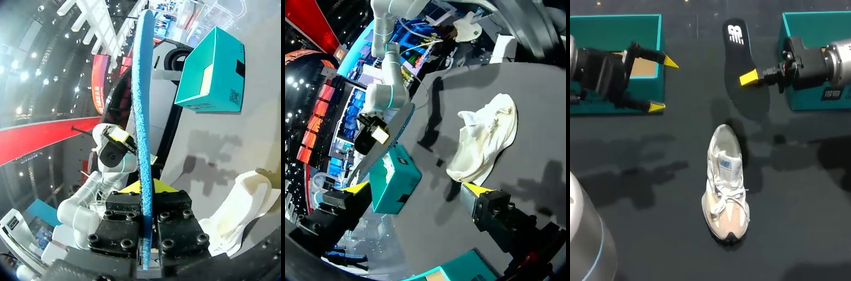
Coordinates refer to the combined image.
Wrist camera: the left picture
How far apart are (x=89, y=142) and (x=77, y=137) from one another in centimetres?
58.0

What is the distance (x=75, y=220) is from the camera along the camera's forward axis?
0.376 m

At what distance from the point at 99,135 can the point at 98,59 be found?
6572 mm

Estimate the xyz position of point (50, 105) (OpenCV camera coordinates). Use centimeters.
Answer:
(-413.2, -150.2, 437.8)

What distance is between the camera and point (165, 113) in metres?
2.625

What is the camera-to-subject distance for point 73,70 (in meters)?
4.611

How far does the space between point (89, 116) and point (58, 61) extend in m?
3.107

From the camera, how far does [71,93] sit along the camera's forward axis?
16.487ft

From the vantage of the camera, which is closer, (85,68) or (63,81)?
(63,81)

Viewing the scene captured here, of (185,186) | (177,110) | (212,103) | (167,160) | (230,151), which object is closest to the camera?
(230,151)

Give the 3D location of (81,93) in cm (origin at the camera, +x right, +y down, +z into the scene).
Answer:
(-284.1, -220.0, 515.8)

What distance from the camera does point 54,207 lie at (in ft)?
17.519

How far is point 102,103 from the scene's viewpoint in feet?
18.382

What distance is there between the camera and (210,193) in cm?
36.1

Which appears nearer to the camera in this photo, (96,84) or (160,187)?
(160,187)

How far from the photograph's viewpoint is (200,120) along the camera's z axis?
1.913 ft

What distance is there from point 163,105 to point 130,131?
2.987ft
